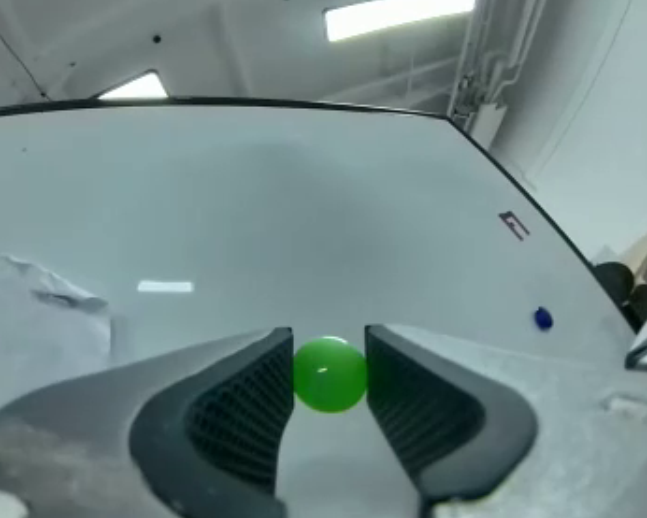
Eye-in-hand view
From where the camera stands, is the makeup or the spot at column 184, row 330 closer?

makeup not found

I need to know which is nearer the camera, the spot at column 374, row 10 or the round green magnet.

round green magnet

